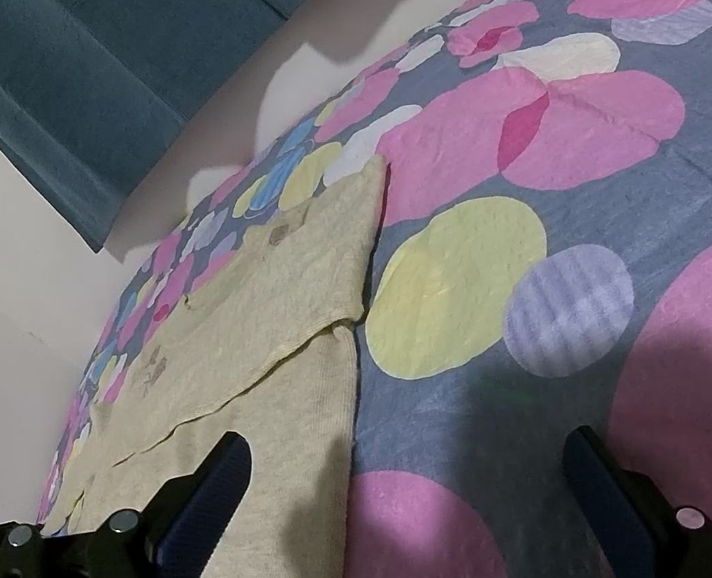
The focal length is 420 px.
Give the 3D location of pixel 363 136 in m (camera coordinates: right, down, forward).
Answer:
(0.005, -0.158, 0.409)

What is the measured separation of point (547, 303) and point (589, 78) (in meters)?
0.168

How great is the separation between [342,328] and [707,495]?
171 millimetres

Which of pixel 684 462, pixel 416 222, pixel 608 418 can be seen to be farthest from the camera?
pixel 416 222

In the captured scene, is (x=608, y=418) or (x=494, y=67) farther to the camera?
(x=494, y=67)

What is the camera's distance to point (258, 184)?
23.49 inches

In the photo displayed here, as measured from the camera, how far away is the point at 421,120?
326mm

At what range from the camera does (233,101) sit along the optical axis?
0.735 metres

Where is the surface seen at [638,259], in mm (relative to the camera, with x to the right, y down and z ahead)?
(92, -11, 114)

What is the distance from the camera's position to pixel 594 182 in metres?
0.151

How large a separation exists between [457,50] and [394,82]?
95 millimetres

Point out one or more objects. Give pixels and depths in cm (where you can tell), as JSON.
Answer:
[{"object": "teal fabric panel", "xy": [91, 40]}, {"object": "small beige knit garment", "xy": [273, 317], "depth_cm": 27.5}]

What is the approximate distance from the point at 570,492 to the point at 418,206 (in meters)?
0.188

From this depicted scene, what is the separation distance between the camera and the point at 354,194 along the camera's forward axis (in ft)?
0.989

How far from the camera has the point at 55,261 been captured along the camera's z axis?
95.0cm

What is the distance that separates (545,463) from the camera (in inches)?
3.83

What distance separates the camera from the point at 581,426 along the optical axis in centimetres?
9.0

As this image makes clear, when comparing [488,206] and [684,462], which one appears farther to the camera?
[488,206]
